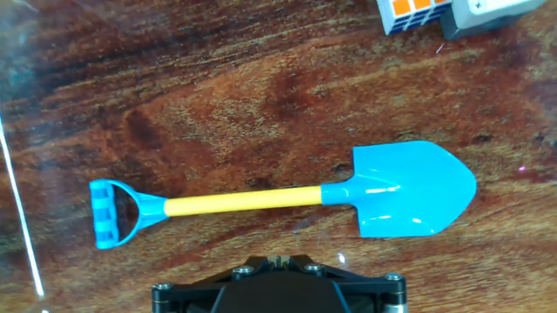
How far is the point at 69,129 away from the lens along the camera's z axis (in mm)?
464

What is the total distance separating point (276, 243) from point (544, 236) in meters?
0.285

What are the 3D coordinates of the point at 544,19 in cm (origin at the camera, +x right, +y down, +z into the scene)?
(27.4, -14.9, 40.8)

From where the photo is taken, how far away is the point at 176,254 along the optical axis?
455 millimetres

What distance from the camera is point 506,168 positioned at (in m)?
0.416

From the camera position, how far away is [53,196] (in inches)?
18.45

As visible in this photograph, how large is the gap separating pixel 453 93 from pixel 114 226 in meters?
0.403

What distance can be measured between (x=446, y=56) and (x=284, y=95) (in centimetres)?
17.8

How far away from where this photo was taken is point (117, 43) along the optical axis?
1.494 feet

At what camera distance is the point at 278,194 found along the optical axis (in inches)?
16.37

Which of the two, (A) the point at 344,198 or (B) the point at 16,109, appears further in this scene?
(B) the point at 16,109

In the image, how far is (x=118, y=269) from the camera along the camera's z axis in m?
0.462

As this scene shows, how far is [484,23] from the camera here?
1.228ft

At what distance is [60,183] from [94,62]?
14.8 cm

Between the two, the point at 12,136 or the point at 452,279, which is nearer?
the point at 452,279

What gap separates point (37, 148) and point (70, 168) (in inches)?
1.89

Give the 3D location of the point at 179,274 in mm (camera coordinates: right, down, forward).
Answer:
(-118, 130, 455)

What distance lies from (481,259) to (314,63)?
277 millimetres

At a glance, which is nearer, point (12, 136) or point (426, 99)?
point (426, 99)

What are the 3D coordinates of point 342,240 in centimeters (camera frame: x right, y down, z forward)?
(6.7, 8.7, 43.6)

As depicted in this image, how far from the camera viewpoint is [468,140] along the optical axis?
420 mm
